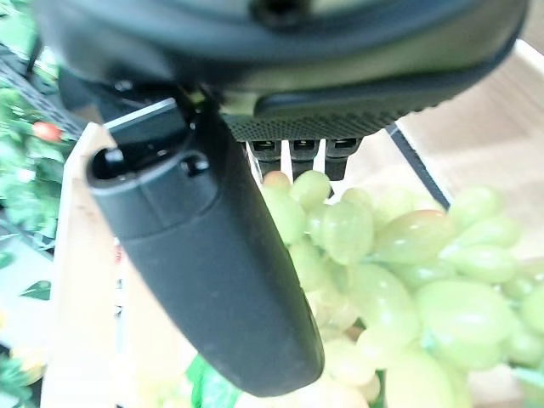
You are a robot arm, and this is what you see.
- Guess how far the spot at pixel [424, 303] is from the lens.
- I'd say 0.117 meters.
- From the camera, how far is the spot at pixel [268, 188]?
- Depth: 0.131 meters.
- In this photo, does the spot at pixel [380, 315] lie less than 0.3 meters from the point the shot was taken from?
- Yes
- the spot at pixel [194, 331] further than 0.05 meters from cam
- Yes
